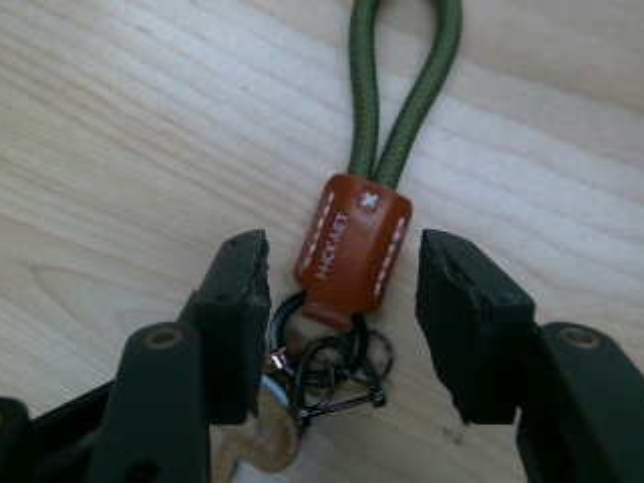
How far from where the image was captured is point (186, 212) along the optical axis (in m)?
0.128

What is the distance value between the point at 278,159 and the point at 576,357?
0.090 m

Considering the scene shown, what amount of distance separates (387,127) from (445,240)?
0.150 feet

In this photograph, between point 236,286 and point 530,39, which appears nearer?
point 236,286

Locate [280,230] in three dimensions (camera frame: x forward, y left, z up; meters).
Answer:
(0.127, 0.012, 0.003)

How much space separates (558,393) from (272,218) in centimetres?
8.6

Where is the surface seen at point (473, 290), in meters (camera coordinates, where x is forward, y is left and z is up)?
(0.076, -0.026, -0.009)

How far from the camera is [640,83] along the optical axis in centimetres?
12.3

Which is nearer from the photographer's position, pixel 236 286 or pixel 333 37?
pixel 236 286

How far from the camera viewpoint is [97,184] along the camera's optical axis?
0.130 m

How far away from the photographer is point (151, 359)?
0.063 metres

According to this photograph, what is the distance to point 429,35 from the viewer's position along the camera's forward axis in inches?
4.94

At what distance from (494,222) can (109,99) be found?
0.119m

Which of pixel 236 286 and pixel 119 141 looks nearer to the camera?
pixel 236 286

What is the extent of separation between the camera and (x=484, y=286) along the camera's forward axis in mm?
75

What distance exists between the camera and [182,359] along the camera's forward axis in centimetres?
6.3

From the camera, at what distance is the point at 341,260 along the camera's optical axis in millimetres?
115
